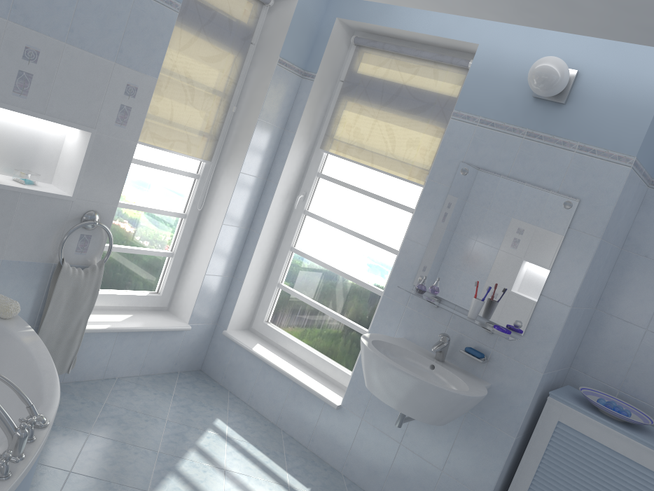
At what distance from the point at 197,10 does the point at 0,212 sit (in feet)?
4.79

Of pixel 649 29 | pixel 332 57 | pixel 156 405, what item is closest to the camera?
pixel 649 29

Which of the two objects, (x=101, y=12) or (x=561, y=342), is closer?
(x=101, y=12)

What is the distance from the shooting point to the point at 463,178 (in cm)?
317

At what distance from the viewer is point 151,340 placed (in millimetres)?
3662

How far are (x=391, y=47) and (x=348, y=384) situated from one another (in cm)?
200

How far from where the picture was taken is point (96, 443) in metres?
2.85

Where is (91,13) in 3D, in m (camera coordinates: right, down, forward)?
(-1.03, -1.01, 2.68)

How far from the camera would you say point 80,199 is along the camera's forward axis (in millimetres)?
2968

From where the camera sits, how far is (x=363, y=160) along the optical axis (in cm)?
374

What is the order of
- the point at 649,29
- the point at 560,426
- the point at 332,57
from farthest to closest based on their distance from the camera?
the point at 332,57 → the point at 560,426 → the point at 649,29

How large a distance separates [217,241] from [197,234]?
18 centimetres

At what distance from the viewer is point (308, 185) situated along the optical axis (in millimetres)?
3980

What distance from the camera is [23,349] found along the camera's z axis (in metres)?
2.54

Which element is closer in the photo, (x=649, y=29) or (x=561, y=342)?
(x=649, y=29)

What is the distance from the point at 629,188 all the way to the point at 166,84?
2358mm

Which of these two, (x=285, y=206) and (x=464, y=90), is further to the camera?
(x=285, y=206)

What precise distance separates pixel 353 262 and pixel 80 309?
156 centimetres

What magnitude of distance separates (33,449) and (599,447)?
232 cm

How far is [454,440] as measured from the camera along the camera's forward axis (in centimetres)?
308

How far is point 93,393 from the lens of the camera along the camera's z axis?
3.28 meters

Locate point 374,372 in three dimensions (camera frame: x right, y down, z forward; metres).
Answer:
(0.21, 0.58, 2.82)

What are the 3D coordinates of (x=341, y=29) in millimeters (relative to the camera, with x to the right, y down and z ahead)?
(88, -1326, 3805)
